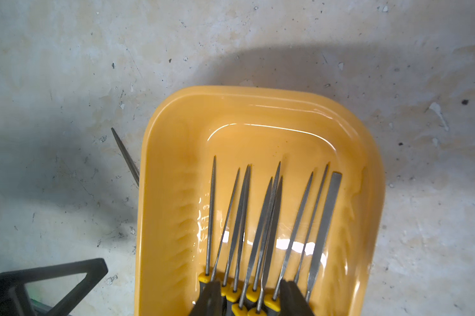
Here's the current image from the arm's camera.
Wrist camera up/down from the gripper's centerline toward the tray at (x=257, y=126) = up
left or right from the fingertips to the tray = right
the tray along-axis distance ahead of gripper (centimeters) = 13.1
